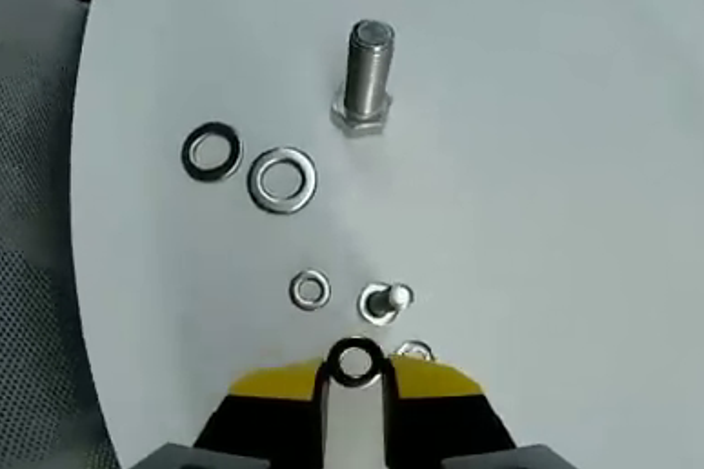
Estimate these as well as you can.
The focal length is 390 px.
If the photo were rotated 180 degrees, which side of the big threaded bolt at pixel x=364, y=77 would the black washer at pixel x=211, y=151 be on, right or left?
right
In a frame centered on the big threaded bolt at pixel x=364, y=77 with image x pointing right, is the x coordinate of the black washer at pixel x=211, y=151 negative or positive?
negative
